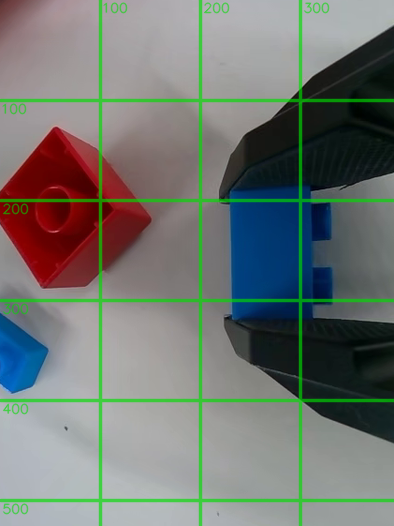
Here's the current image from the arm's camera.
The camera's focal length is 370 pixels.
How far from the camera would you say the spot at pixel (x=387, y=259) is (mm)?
89
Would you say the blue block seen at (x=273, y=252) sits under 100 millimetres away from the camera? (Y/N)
Y
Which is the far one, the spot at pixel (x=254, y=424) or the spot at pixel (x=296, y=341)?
spot at pixel (x=254, y=424)
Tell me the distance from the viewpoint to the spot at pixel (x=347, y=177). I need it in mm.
81
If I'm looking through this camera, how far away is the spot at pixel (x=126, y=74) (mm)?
122
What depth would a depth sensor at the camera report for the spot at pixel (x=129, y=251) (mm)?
121
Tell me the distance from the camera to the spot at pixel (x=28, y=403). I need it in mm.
135
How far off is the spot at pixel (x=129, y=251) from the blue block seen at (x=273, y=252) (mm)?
53
